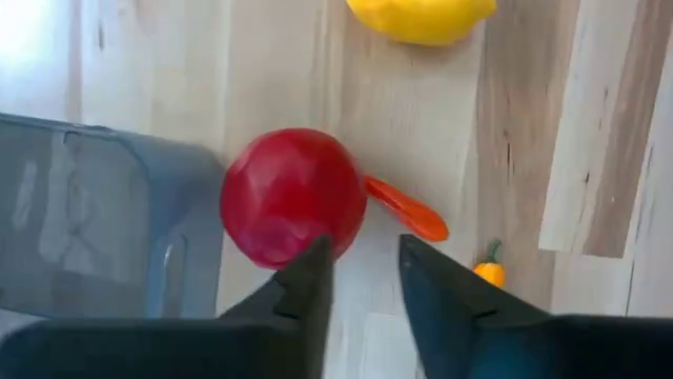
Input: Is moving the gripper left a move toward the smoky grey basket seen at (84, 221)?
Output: Yep
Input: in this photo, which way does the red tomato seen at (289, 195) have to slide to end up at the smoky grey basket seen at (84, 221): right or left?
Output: left
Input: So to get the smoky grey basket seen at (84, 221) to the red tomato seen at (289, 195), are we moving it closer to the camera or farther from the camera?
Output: closer
